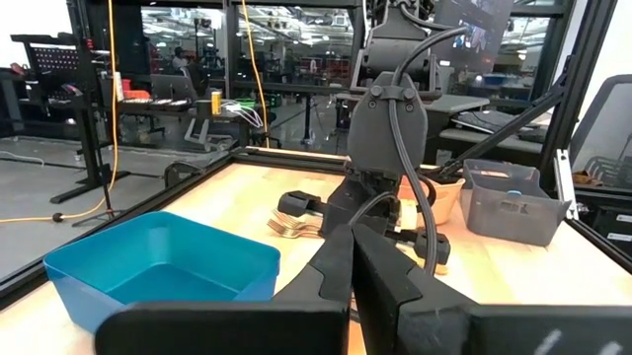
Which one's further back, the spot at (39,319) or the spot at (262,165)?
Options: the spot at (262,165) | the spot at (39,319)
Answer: the spot at (262,165)
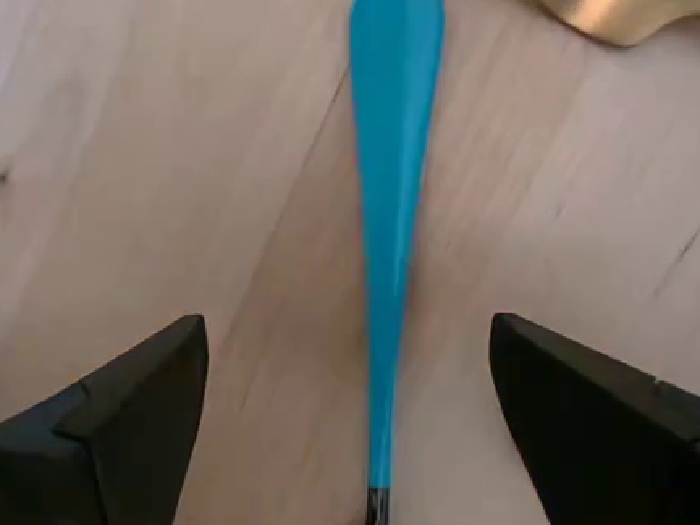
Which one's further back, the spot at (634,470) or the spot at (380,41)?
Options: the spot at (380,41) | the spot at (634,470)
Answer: the spot at (380,41)
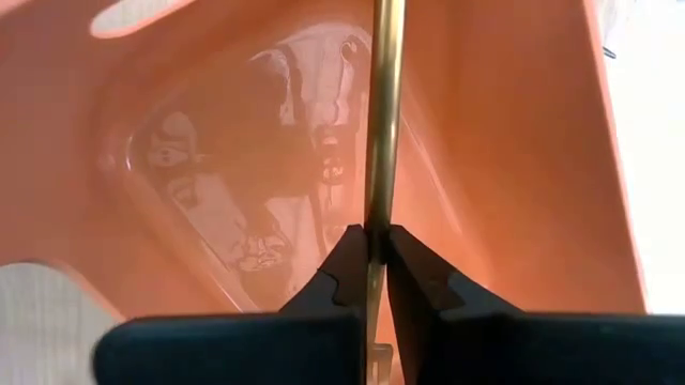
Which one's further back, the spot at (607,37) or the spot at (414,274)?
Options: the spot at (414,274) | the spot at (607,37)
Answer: the spot at (607,37)
